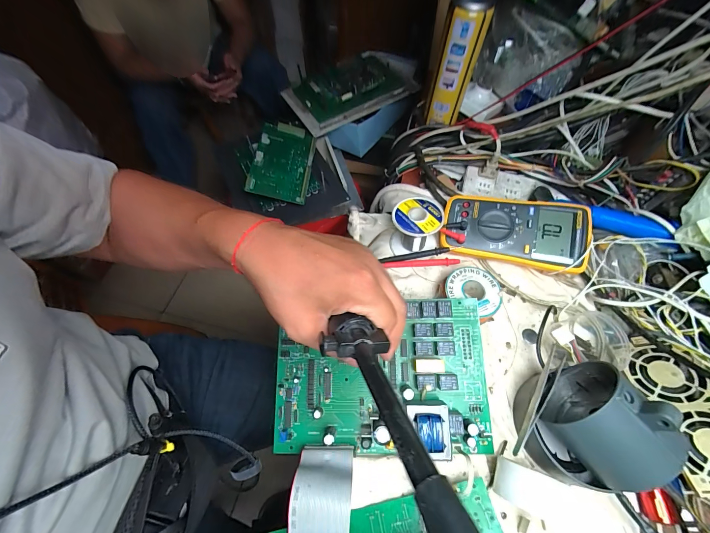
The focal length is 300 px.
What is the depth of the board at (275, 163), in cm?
64.5
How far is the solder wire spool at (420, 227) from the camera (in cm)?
40.5
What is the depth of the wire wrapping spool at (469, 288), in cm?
37.9
